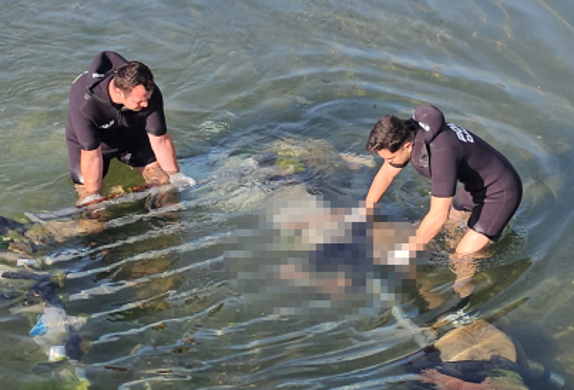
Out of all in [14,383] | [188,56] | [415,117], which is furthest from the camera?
[188,56]

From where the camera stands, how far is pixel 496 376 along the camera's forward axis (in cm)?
524

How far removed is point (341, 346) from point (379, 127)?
1788 mm

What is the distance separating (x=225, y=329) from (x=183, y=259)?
1049 millimetres

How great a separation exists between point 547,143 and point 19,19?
24.3ft

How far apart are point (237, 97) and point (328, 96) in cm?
117

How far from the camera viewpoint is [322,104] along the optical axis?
8826 millimetres

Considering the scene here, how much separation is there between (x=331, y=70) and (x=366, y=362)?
492 centimetres

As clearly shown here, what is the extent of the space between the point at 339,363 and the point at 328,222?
1.19m

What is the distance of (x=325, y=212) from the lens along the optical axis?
5991 millimetres

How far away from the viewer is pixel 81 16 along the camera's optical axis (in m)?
10.2

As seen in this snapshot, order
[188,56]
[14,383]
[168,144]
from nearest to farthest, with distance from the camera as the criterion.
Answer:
1. [14,383]
2. [168,144]
3. [188,56]

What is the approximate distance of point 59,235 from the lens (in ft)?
21.8

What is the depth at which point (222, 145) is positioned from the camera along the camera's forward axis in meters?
8.10

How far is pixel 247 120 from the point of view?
8566 millimetres

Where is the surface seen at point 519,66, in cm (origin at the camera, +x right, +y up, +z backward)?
(314, 174, -935)

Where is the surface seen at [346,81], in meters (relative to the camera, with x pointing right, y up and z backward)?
(0.79, 1.49, -9.18)

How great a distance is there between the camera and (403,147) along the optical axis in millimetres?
5828

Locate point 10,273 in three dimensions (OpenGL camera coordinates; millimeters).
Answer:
(-2339, -668, -6013)

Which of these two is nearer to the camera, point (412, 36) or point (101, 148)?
point (101, 148)

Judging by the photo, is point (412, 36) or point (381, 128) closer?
point (381, 128)

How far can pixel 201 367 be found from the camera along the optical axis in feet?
17.5

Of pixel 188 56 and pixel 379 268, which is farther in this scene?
pixel 188 56
